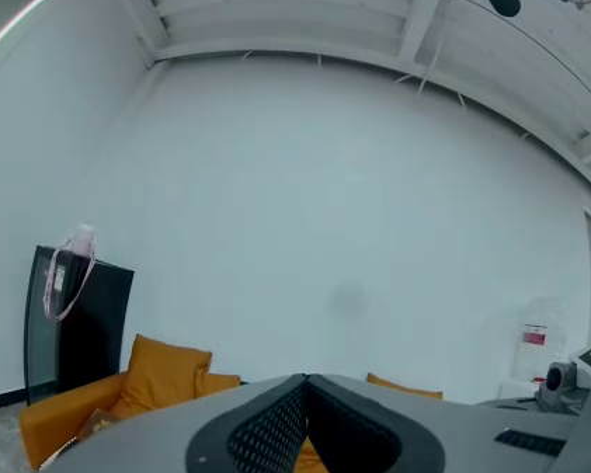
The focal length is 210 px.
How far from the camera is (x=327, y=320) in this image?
900 millimetres

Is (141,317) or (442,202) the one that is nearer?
(141,317)

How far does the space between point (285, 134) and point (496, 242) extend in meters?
1.421

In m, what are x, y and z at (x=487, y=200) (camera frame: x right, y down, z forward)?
(1.222, -0.284, 1.090)

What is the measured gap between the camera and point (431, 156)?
1172 millimetres

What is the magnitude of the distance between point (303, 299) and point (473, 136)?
5.469 feet

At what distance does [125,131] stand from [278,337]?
68.97 inches

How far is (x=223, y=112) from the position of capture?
127.2 cm

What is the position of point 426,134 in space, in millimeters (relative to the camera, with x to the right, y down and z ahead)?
(836, -698, 1223)

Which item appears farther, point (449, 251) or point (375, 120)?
point (375, 120)

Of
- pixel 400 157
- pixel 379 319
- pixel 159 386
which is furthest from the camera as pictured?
pixel 400 157

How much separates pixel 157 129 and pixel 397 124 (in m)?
1.559

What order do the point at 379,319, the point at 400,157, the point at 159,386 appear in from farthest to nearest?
the point at 400,157 > the point at 379,319 > the point at 159,386

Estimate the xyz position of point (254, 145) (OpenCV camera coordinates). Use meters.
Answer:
(-0.230, -0.525, 1.185)

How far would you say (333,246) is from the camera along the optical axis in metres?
1.005

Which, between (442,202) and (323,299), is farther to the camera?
(442,202)

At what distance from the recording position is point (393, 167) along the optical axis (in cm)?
114.0

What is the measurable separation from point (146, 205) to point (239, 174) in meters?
0.566

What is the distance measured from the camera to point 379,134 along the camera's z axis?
121.2cm

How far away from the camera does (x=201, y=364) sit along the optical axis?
2.513 ft

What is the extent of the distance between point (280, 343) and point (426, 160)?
1.319m

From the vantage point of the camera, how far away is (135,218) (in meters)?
1.072

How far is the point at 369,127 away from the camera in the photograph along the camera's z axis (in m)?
1.227
